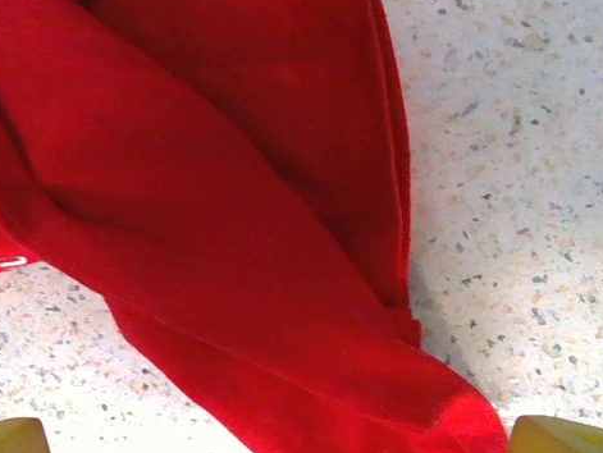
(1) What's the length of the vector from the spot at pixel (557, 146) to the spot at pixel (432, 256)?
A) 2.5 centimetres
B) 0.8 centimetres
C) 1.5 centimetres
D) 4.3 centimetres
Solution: D) 4.3 centimetres
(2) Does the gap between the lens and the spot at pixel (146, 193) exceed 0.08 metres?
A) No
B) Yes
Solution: B) Yes
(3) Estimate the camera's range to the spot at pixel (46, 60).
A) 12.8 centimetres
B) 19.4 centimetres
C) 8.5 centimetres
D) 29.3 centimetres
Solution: A) 12.8 centimetres
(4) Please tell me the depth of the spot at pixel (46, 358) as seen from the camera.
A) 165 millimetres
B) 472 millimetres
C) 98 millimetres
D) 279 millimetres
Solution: A) 165 millimetres
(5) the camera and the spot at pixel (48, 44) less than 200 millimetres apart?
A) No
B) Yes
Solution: B) Yes
